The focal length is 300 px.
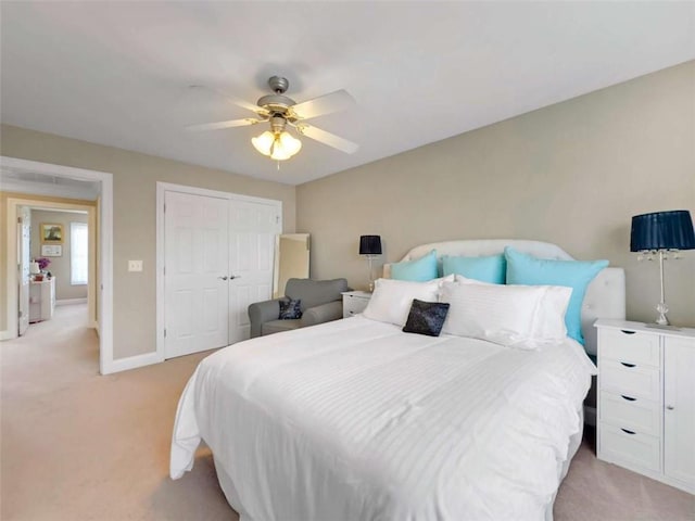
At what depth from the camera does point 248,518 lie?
122cm

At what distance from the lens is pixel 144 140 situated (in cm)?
301

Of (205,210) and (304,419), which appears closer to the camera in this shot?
(304,419)

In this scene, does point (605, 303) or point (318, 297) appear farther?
point (318, 297)

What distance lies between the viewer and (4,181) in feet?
13.2

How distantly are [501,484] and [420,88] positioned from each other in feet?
7.29

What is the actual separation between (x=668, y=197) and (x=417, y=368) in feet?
6.62

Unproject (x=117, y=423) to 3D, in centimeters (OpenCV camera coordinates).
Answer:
(-169, 120, 221)

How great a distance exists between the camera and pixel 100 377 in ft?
10.0

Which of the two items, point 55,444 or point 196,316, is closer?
point 55,444

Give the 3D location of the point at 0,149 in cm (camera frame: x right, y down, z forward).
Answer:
(-303, -97, 262)

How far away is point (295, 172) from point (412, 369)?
335 cm

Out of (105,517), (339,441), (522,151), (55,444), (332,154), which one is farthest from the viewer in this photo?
(332,154)

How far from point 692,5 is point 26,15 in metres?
3.24

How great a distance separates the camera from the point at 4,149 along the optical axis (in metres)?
2.63

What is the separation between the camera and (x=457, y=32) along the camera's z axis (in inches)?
62.6

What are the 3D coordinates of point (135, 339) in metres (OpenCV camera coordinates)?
(-2.35, 0.87, 3.33)

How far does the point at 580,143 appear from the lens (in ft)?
7.36

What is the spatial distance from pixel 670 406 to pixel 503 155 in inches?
79.3

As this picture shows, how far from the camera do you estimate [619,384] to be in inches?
68.2

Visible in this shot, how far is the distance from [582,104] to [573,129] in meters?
0.18

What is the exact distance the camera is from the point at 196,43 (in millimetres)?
1660

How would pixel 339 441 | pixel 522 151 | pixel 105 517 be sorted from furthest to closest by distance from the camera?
pixel 522 151
pixel 105 517
pixel 339 441
